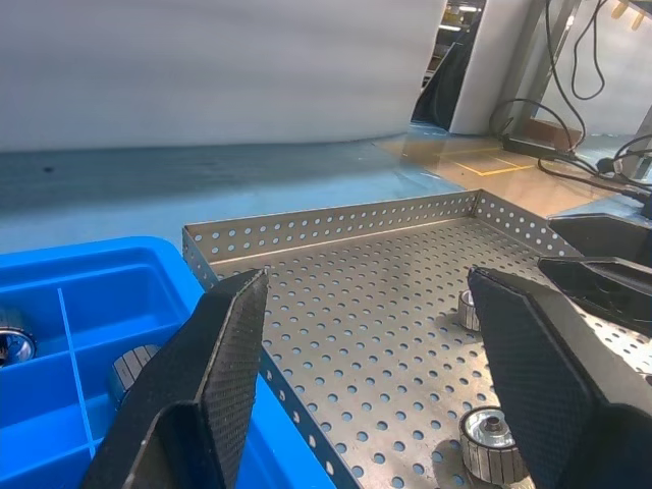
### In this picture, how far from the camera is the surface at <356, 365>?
265 mm

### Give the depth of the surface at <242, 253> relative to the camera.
354 mm

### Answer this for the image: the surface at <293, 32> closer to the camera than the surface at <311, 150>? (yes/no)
yes

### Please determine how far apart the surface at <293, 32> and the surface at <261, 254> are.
390 mm

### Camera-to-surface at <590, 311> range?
181 mm

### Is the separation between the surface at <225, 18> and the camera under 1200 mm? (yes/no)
yes

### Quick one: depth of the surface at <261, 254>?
366 mm

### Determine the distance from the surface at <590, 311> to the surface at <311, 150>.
548 mm

